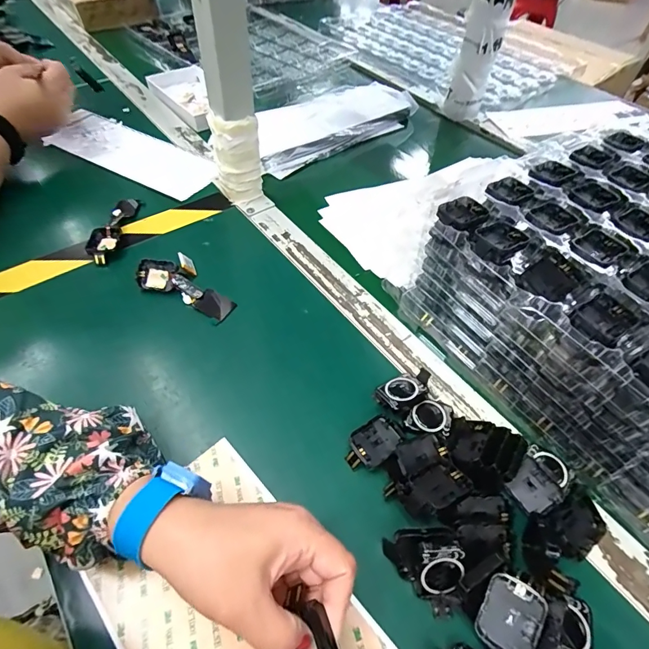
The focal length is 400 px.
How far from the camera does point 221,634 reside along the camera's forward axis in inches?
9.83

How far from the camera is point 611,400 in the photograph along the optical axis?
275mm

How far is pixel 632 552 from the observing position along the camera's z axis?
0.945 ft

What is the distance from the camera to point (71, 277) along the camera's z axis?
1.402 ft

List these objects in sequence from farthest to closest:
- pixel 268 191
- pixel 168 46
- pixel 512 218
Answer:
pixel 168 46
pixel 268 191
pixel 512 218

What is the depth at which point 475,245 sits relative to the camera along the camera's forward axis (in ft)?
1.065

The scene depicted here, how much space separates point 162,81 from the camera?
72.2cm

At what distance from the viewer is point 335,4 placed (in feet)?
3.614

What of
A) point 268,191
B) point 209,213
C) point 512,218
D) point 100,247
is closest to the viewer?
point 512,218

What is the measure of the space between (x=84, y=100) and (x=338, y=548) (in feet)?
2.614

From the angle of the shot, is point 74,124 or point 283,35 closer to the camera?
point 74,124

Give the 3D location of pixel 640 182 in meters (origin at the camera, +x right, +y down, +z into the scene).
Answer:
(0.317, -0.143, 0.400)

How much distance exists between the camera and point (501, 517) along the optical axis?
288 mm

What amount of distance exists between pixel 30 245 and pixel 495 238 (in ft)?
1.982

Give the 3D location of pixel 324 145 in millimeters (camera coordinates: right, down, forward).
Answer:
(0, -272, 606)

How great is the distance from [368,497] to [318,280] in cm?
22.7

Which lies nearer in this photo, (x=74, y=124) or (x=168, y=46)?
(x=74, y=124)

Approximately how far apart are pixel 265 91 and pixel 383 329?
55.3 centimetres

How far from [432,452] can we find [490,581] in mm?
88

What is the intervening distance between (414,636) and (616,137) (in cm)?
53.6

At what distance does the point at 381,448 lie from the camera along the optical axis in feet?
1.052

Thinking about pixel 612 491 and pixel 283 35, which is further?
pixel 283 35

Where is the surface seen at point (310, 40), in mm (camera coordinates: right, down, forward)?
(-30, -623, 875)
